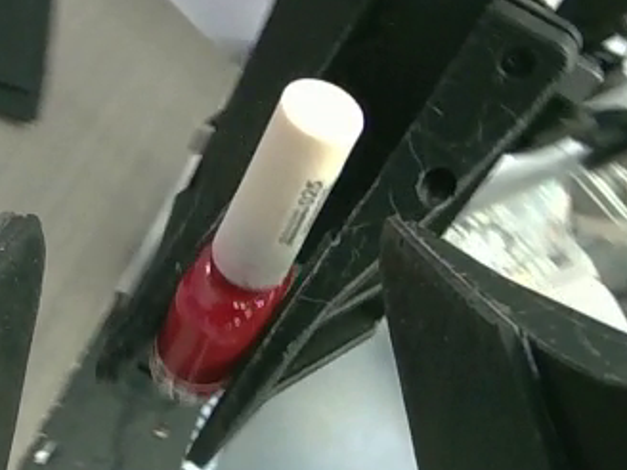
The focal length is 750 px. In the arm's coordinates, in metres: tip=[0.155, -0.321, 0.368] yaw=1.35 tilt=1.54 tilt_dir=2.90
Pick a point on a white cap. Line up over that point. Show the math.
White cap: at (312, 132)
Spot straight below the gripper: (210, 227)
Gap right in the picture ≈ -0.009 m (measured in the arm's xy plane; from this camera angle, the point appears right of the landing spot)
Gap up in the picture ≈ -0.003 m
Picture right, in the arm's axes = (cos(yaw), sin(yaw)) = (cos(1.35), sin(1.35)) = (0.219, 0.976)
Picture up, in the arm's axes = (-sin(yaw), cos(yaw)) = (-0.976, 0.219)
Move = gap right * picture right + gap up * picture up = -0.009 * (0.219, 0.976) + (-0.003) * (-0.976, 0.219) = (0.001, -0.009) m
Goal = tip + move = (0.155, -0.321) + (0.001, -0.009) = (0.156, -0.330) m
Length of the move = sqrt(0.001^2 + (-0.009)^2) = 0.009 m
Lined up before the move (within 0.02 m)? 0.009 < 0.02, so yes
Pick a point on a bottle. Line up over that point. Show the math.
Bottle: at (228, 295)
Spot straight below the gripper: (210, 227)
Gap right in the picture ≈ 0.008 m
Gap up in the picture ≈ -0.009 m
Picture right, in the arm's axes = (cos(yaw), sin(yaw)) = (cos(1.35), sin(1.35)) = (0.219, 0.976)
Picture up, in the arm's axes = (-sin(yaw), cos(yaw)) = (-0.976, 0.219)
Move = gap right * picture right + gap up * picture up = 0.008 * (0.219, 0.976) + (-0.009) * (-0.976, 0.219) = (0.011, 0.006) m
Goal = tip + move = (0.155, -0.321) + (0.011, 0.006) = (0.166, -0.315) m
Length of the move = sqrt(0.011^2 + 0.006^2) = 0.013 m
Lined up before the move (within 0.02 m)? 0.013 < 0.02, so yes
